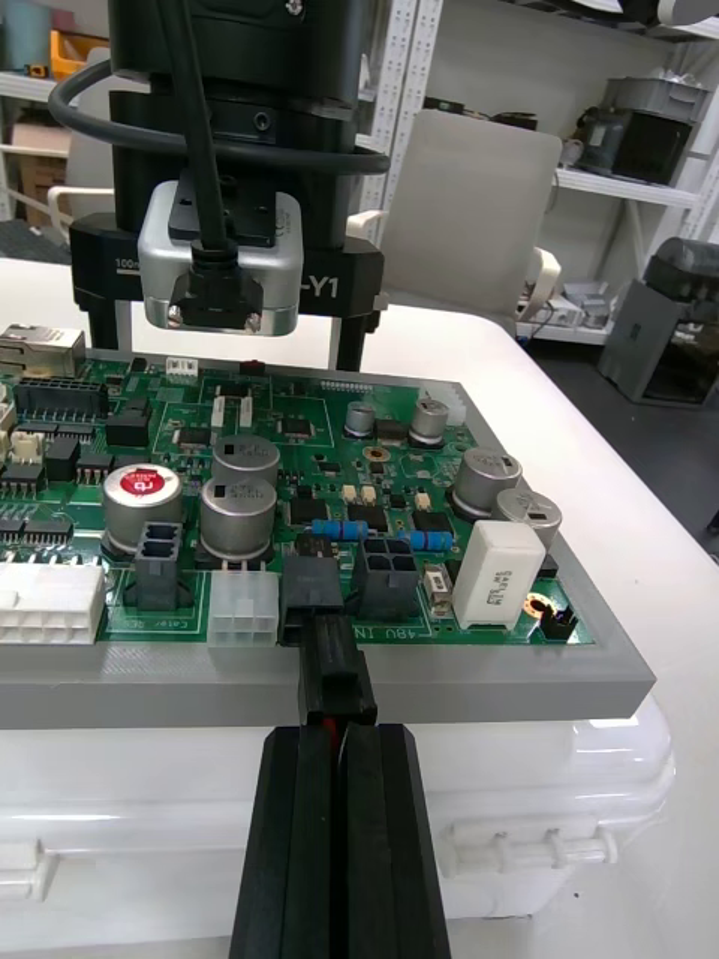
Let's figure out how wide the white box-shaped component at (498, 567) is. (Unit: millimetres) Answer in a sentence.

Edge to edge, the white box-shaped component at (498, 567) spans 16 mm.

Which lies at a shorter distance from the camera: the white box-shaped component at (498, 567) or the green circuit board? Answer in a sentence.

Comparing the white box-shaped component at (498, 567) and the green circuit board, the smaller distance from the camera belongs to the white box-shaped component.

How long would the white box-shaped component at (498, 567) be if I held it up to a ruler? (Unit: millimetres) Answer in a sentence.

The real-world length of the white box-shaped component at (498, 567) comes to approximately 24 mm.

